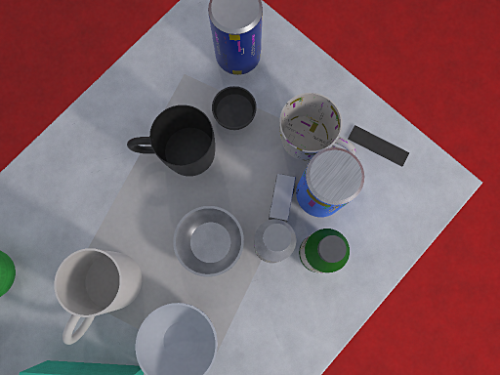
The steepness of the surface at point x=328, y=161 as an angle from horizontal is 0 deg.
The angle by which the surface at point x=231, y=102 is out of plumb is 90 deg.
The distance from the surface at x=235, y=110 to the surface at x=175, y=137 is 9.3 centimeters.
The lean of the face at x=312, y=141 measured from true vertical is 90 deg.
